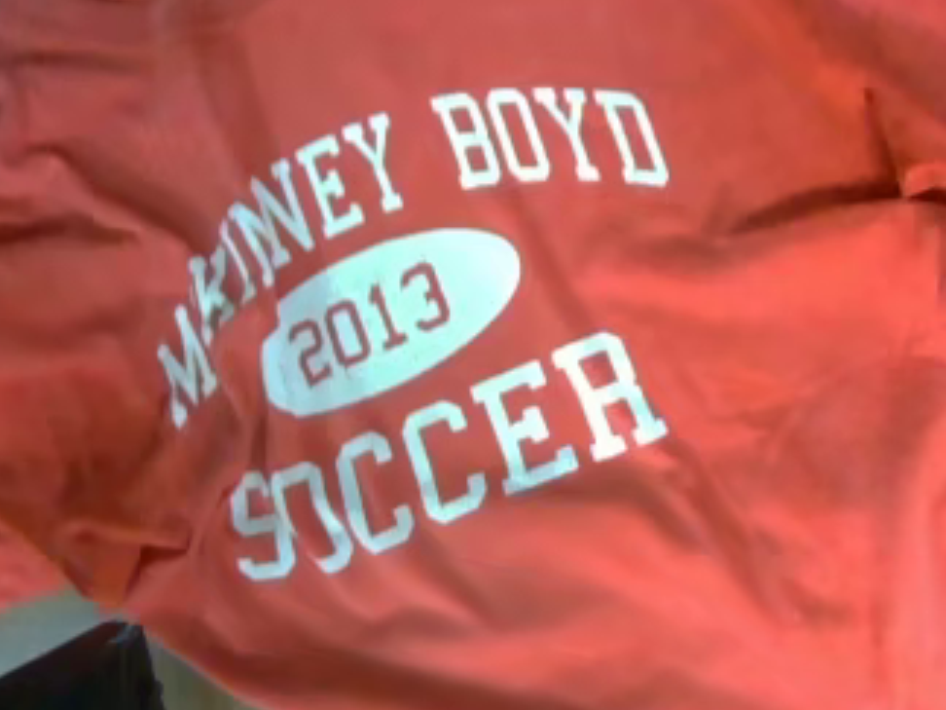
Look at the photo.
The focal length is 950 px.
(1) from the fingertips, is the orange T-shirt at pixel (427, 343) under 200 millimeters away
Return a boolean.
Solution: false
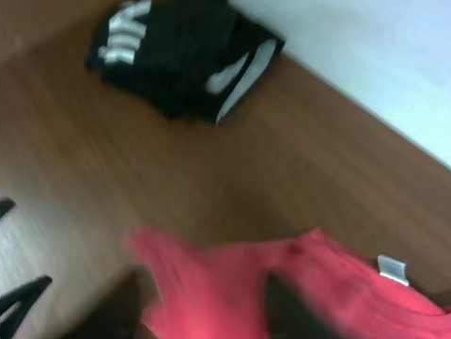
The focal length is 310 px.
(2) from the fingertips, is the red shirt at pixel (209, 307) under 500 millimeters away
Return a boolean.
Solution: true
